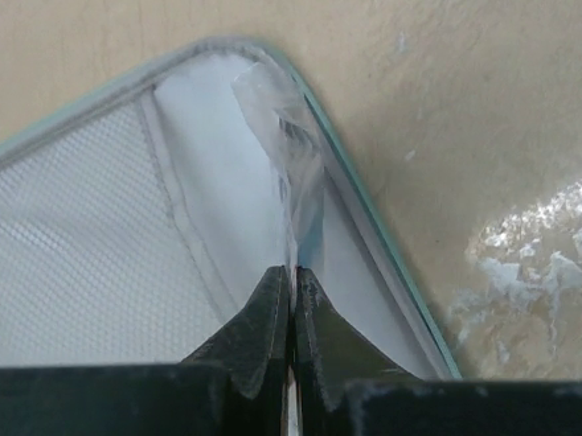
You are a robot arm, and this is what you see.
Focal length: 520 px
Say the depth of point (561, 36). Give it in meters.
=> 0.206 meters
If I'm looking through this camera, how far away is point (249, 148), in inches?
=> 9.9 inches
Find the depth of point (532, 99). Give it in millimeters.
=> 210 millimeters
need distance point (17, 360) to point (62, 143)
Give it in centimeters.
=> 10.9 centimeters
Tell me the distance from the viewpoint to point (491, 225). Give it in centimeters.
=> 21.6 centimeters
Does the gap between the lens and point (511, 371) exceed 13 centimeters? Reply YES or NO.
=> YES
